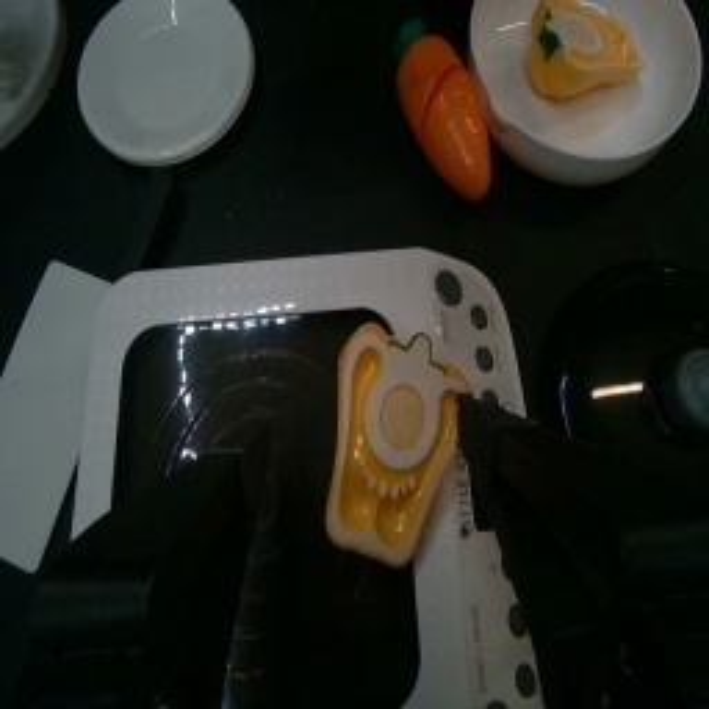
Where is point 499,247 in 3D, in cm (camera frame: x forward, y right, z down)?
(23.8, 7.9, -4.5)

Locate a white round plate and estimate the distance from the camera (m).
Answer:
[164, 76], 0.268 m

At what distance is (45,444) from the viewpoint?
21.3cm

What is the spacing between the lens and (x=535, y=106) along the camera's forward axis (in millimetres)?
263

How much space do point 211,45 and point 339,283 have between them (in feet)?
0.54

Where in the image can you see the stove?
(281,364)

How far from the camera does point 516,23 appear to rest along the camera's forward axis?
0.900ft

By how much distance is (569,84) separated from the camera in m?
0.25

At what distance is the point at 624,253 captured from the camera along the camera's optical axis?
23.6 cm

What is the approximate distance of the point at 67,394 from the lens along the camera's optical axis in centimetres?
21.9

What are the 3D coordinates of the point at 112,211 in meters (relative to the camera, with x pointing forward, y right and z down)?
(0.248, -0.140, -0.063)

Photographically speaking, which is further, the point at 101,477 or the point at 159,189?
the point at 159,189

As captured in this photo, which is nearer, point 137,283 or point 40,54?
point 137,283

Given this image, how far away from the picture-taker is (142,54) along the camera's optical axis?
0.27 metres

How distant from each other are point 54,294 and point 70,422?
5.7 cm

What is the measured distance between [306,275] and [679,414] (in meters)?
0.17

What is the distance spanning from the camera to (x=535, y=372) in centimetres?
21.8

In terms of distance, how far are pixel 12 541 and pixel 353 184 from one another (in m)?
0.22
